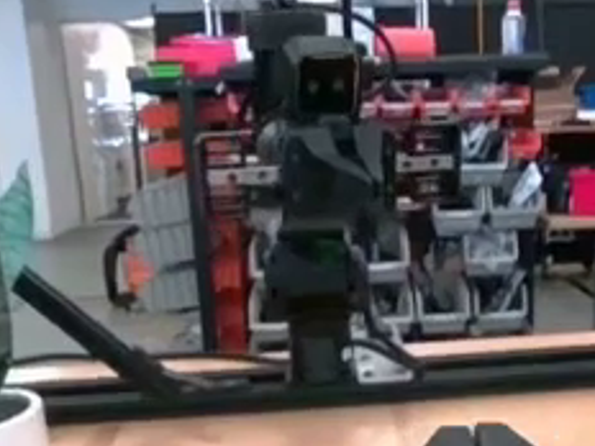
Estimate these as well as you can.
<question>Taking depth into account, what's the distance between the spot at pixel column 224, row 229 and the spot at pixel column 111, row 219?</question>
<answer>10ft</answer>
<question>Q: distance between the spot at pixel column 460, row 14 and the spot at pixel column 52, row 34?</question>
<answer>8ft</answer>
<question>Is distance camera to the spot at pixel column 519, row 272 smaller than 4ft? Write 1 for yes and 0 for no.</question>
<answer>0</answer>
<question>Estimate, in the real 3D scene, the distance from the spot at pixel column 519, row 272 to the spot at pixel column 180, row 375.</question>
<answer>6ft</answer>
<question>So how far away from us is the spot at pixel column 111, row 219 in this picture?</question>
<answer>18ft</answer>
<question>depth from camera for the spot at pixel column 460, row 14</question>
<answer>15ft</answer>
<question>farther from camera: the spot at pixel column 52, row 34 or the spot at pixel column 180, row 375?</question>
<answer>the spot at pixel column 52, row 34</answer>
